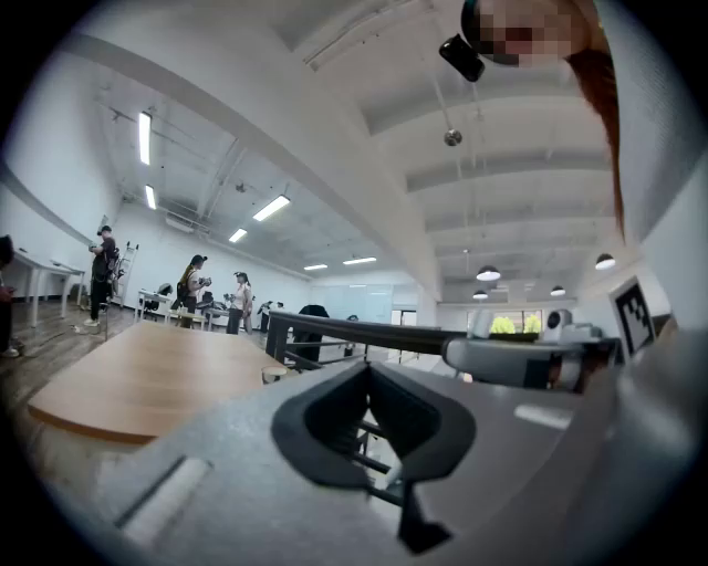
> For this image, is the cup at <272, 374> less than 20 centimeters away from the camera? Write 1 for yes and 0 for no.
0
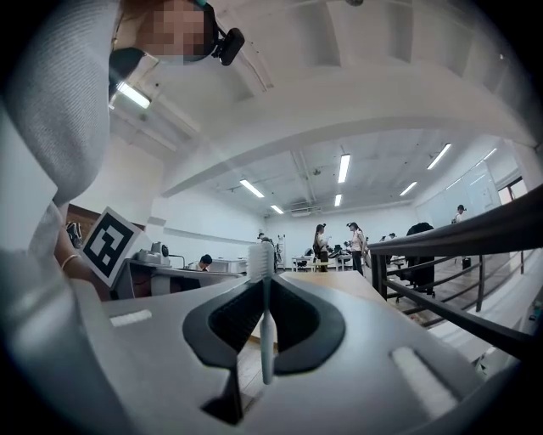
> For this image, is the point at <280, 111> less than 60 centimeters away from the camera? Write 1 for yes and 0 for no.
0
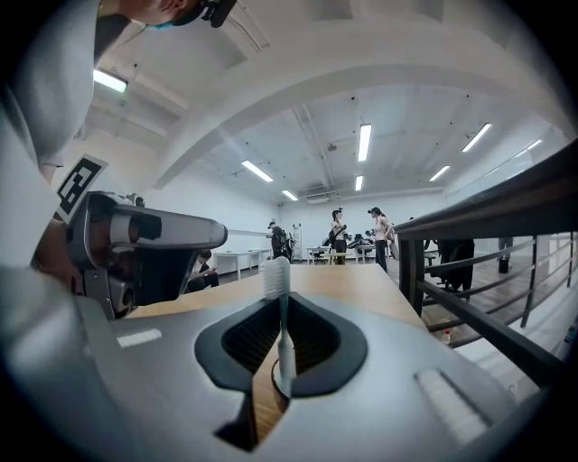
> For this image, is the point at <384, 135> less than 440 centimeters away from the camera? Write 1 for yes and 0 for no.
1
